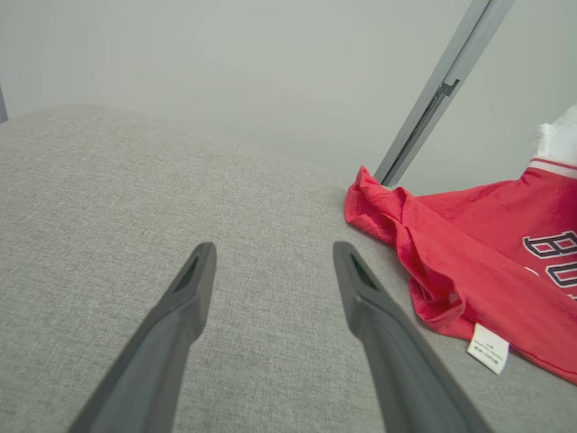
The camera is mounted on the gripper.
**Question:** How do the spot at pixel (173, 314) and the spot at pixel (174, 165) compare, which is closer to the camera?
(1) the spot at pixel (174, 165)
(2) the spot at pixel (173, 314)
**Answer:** (2)

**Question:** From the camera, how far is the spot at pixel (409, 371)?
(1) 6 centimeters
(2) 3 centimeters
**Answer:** (1)

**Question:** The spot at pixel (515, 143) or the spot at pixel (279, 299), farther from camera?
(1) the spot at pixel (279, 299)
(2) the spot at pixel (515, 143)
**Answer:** (2)

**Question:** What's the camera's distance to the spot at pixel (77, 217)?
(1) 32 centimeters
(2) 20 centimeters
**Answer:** (2)

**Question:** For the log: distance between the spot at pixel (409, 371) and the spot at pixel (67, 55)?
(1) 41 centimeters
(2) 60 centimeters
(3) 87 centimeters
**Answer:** (3)

